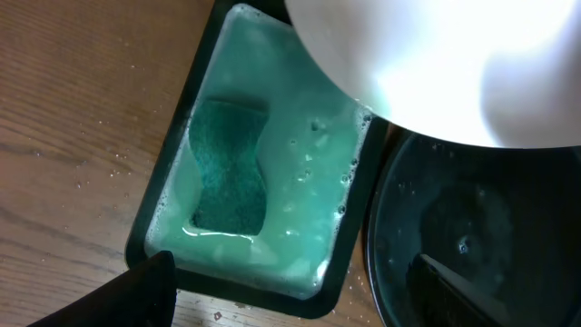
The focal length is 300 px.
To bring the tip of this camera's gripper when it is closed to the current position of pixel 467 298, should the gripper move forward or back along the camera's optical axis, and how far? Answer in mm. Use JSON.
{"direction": "back", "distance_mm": 29}

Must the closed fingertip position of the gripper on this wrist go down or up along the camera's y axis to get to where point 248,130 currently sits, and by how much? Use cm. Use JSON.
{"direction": "up", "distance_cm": 6.3}

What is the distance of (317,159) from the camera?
300mm

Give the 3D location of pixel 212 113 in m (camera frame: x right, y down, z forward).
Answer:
(-0.070, -0.043, 0.256)

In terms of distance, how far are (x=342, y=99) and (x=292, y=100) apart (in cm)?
5.3

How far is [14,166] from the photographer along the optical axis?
246 millimetres

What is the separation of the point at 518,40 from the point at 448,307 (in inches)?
5.75

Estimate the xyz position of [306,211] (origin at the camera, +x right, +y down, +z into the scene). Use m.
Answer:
(0.013, 0.047, 0.296)

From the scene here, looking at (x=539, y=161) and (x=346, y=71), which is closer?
(x=346, y=71)

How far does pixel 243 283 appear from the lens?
0.277m

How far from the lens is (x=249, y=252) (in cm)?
28.3

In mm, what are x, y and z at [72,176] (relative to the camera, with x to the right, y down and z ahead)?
(-194, 11, 255)

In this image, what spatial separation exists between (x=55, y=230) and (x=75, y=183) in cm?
4.3

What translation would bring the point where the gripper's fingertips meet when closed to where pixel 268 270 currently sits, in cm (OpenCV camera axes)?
(-2.3, 6.9, 19.0)

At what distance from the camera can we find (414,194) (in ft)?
1.066

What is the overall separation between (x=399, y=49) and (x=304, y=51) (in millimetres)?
149

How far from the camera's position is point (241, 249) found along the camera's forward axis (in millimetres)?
281

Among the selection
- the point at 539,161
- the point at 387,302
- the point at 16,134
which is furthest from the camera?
the point at 539,161

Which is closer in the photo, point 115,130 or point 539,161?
point 115,130

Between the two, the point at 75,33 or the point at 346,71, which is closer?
the point at 346,71

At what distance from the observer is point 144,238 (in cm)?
25.3

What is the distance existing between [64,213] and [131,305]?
0.799 feet

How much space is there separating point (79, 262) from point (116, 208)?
2.15 inches

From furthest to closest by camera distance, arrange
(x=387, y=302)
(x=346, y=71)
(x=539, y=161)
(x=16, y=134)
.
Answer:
(x=539, y=161) > (x=387, y=302) > (x=16, y=134) > (x=346, y=71)

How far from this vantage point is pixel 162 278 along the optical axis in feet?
0.282

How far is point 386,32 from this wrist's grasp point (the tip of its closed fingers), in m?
0.138

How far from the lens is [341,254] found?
29.1 cm
